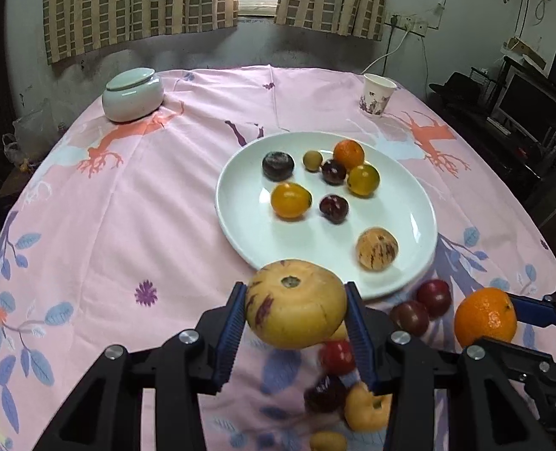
the paper cup near <376, 94> depth (mm) = 449
farther of the striped melon near <376, 247> and the yellow pepino melon near <296, 304> = striped melon
point <240, 90> camera depth (mm) = 521
sensor-to-lidded pale green ceramic jar near <132, 94> distance (mm) = 397
lens-to-white plate near <242, 224> distance (mm) = 269
the pink floral cloth near <102, 227> to the paper cup near <376, 94> dist (mm) = 520
Euclidean the lidded pale green ceramic jar near <132, 94>–the white plate near <242, 224> (mm) = 371
farther from viewpoint the pink floral cloth near <102, 227> vs point <434, 379> = pink floral cloth near <102, 227>
